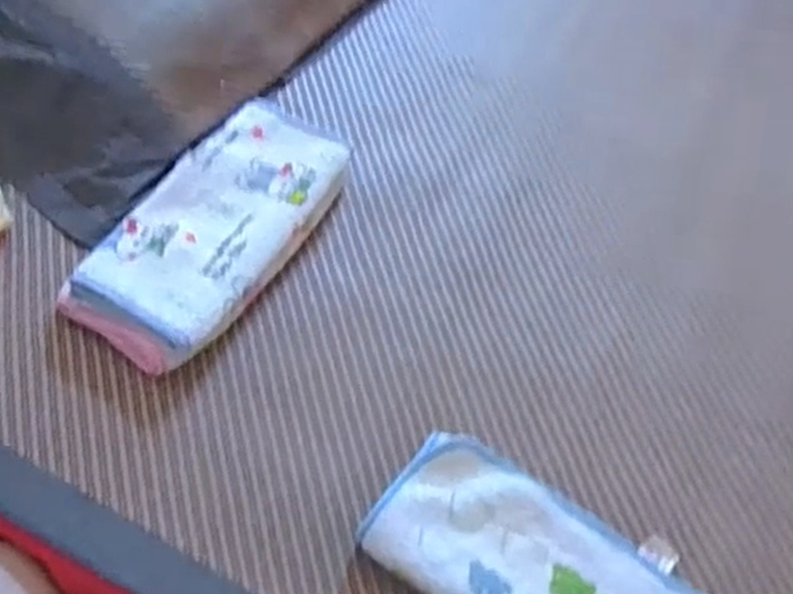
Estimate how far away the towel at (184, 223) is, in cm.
70.3
